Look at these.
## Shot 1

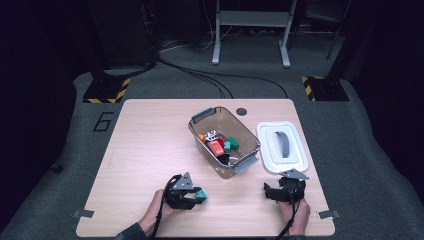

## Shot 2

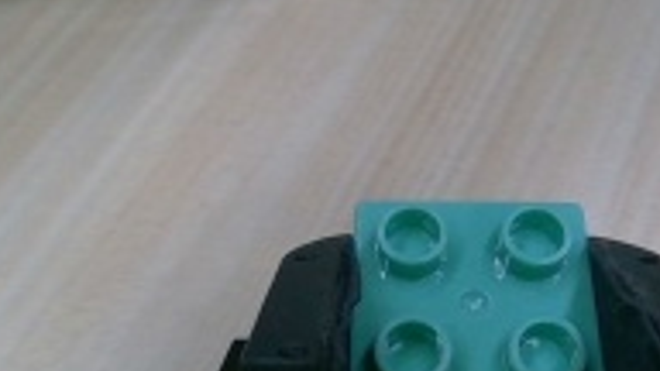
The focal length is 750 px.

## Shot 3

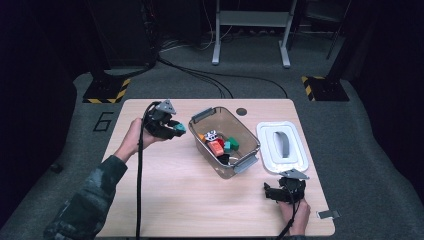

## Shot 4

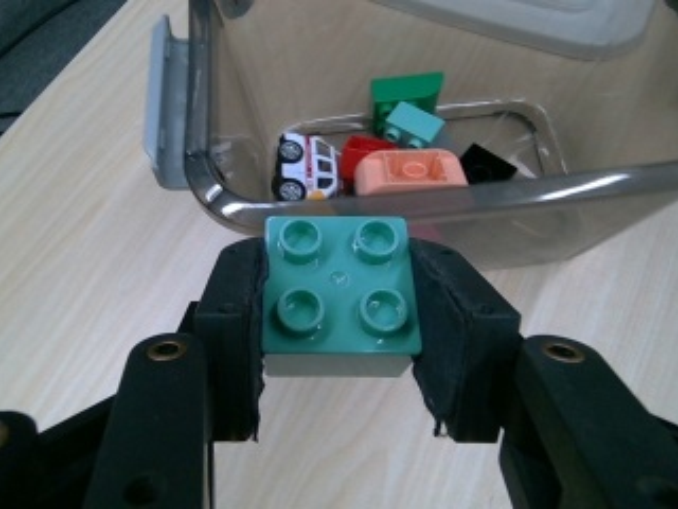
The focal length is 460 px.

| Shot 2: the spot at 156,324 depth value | 5.0 in |
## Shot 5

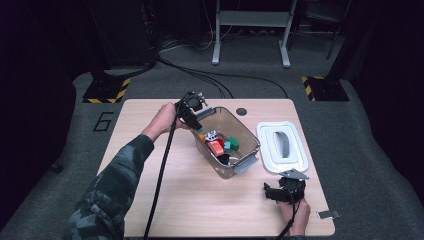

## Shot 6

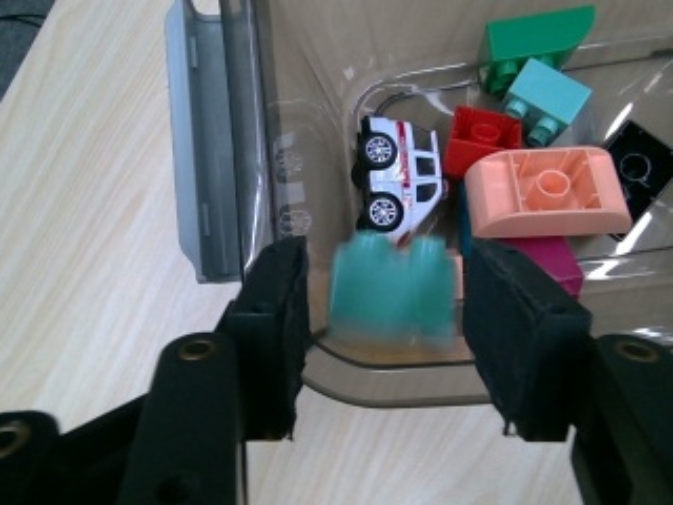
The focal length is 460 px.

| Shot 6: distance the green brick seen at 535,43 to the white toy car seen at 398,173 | 3.5 in |
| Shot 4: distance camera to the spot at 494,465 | 9.9 in |
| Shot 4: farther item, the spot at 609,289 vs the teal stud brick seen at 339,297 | the spot at 609,289 |
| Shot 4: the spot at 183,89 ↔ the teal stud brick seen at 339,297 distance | 6.1 in |
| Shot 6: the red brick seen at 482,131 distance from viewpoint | 8.4 in |
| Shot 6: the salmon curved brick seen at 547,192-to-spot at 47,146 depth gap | 4.0 in |
